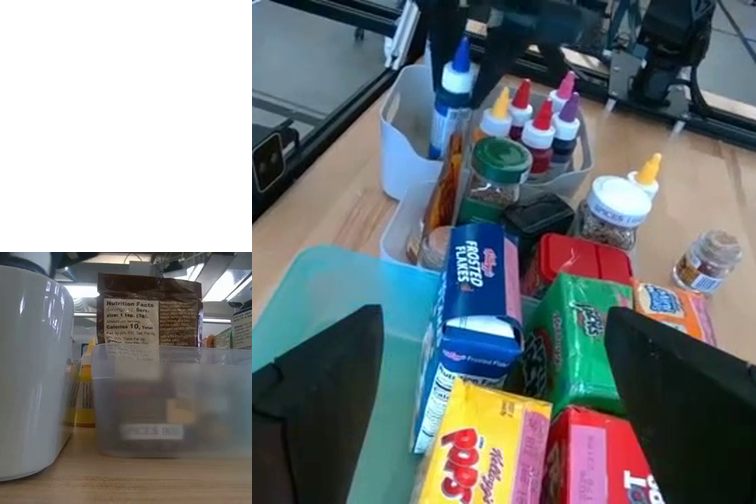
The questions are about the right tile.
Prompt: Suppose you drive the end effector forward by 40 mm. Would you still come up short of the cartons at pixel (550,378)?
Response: yes

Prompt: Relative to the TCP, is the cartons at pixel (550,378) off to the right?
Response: yes

